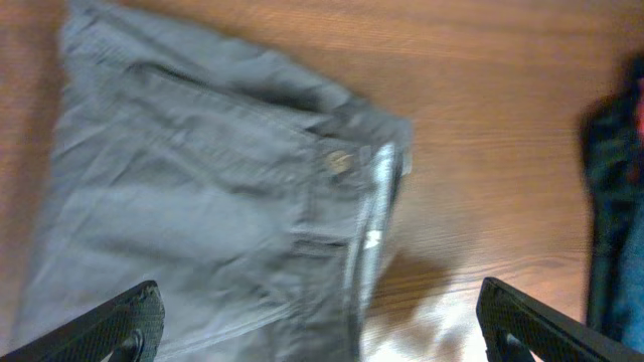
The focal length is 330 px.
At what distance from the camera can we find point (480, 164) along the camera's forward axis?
388mm

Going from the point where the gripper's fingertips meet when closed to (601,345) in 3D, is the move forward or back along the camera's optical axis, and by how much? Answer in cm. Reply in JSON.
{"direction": "back", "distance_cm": 3.7}

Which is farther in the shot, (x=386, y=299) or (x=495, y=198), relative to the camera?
(x=495, y=198)

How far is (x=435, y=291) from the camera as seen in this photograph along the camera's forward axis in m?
0.371

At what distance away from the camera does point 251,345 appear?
0.873 ft

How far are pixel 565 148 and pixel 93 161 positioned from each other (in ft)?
1.768

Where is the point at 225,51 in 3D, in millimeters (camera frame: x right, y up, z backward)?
(-73, 99, -247)

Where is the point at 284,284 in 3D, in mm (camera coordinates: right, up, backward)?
(-32, -86, -274)

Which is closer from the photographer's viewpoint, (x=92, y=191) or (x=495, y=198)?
(x=92, y=191)

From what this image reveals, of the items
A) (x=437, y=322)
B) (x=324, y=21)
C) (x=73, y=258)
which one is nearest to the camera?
(x=73, y=258)

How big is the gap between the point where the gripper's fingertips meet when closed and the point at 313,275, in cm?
19.3

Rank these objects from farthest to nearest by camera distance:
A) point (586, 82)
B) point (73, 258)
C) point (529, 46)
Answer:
point (586, 82) → point (529, 46) → point (73, 258)

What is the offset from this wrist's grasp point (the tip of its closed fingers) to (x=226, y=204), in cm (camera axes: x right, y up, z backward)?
(-7.2, 1.6, -15.5)

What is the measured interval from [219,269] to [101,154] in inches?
4.61

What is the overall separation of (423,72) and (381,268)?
21.4 centimetres

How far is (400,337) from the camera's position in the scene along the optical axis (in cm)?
35.7

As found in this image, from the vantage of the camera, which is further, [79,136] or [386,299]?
[386,299]

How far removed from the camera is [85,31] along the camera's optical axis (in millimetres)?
224

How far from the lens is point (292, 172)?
0.261m

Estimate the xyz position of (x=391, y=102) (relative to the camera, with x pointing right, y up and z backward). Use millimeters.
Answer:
(72, 83, -339)

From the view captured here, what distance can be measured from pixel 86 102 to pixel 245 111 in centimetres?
10.5

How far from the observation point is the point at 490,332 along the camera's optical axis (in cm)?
8.9

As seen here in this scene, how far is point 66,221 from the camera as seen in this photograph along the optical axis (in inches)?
8.32

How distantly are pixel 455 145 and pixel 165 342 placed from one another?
33.7cm

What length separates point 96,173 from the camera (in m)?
0.217

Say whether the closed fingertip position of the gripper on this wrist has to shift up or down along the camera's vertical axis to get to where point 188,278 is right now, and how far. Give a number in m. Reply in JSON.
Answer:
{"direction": "down", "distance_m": 0.039}

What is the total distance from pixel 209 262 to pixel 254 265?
35 millimetres
